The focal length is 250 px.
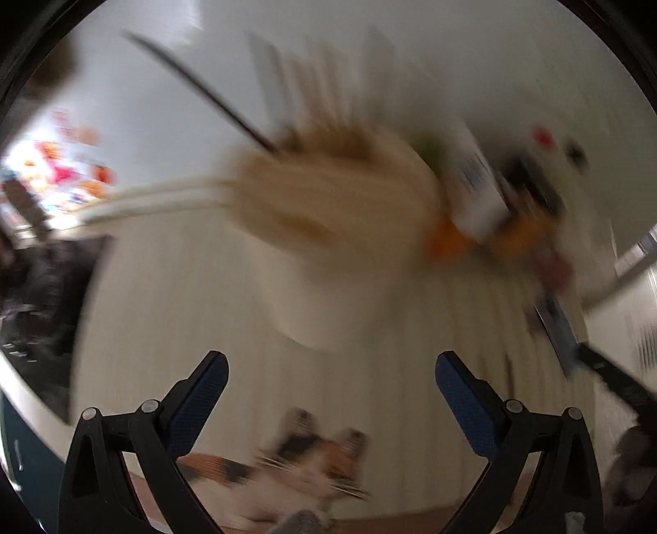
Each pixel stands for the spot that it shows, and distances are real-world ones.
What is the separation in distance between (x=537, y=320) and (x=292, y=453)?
392 mm

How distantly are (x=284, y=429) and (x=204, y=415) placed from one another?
0.179 metres

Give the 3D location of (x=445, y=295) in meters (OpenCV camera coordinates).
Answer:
(0.147, 0.020, 0.313)

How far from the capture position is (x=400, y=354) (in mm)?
258

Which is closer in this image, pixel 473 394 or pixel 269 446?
pixel 473 394

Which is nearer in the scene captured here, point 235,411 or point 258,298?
point 235,411

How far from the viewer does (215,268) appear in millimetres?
304

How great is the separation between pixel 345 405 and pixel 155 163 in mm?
445

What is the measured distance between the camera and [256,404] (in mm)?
232

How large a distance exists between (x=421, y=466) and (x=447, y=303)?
20.5 centimetres

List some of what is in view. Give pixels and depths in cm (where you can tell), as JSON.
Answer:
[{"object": "cream utensil holder", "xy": [341, 254]}, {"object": "black stove", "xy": [37, 295]}, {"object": "calico cat", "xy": [304, 468], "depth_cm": 20.3}]

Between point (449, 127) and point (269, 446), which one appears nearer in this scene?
point (269, 446)

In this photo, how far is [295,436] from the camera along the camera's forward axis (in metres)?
0.219

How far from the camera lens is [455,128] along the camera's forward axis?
0.884 ft

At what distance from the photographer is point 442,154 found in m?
0.285

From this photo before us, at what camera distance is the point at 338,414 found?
9.06 inches

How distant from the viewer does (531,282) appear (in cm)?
32.6

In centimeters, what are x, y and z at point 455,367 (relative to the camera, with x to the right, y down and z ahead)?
(4.8, 3.5, 8.9)
